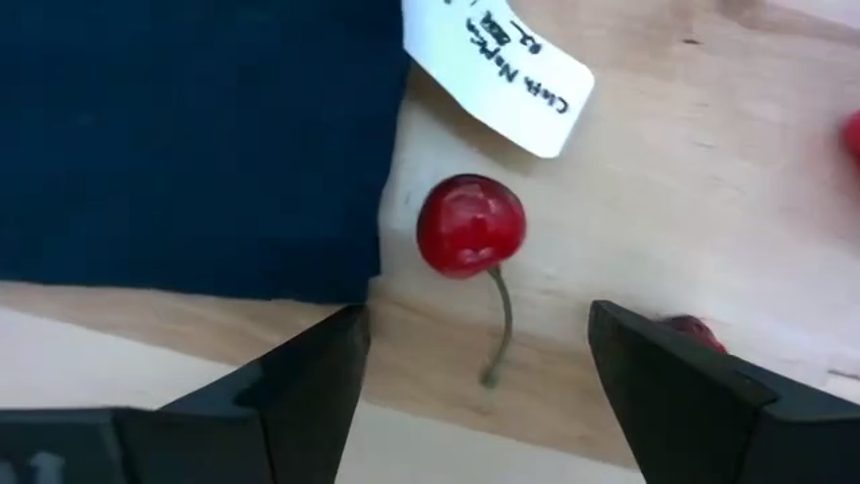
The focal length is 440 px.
[request] Is the navy cloth at (188, 135) on the left or right of the gripper as seen in the photo?
[reply] That's left.
[request] alignment move for the red cherry at (469, 225)? Roughly is fine.
[reply] Roughly 0 centimetres left and 3 centimetres up.
[request] To get the tool pointing straight at the white label at (500, 70), which way do I go and by how much? Roughly is fine.
[reply] The move is 1 centimetre right and 6 centimetres up.
